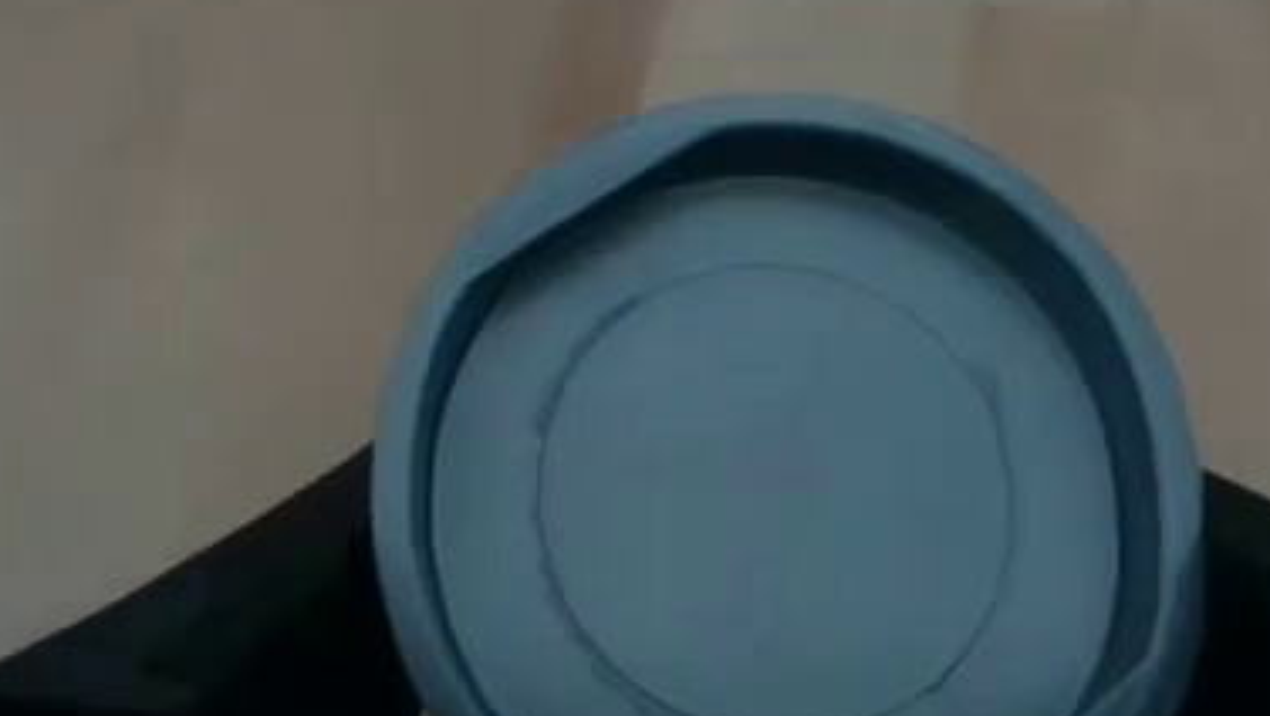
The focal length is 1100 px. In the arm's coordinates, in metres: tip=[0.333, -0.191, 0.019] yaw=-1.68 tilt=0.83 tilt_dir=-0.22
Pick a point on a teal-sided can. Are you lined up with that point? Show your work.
Teal-sided can: pixel (792, 515)
Where the gripper would land if lowered vertically: (780, 491)
Offset right in the image ≈ -0.002 m
Offset up in the image ≈ -0.008 m
Image right, in the arm's axes = (cos(yaw), sin(yaw)) = (cos(-1.68), sin(-1.68)) = (-0.109, -0.994)
Image up, in the arm's axes = (-sin(yaw), cos(yaw)) = (0.994, -0.109)
Move = offset right * image right + offset up * image up = -0.002 * (-0.109, -0.994) + (-0.008) * (0.994, -0.109) = (-0.008, 0.003) m
Goal = tip + move = (0.333, -0.191) + (-0.008, 0.003) = (0.325, -0.188) m
Distance to move = sqrt((-0.008)^2 + 0.003^2) = 0.009 m
Lined up (within 0.02 m)? 0.009 < 0.02, so yes
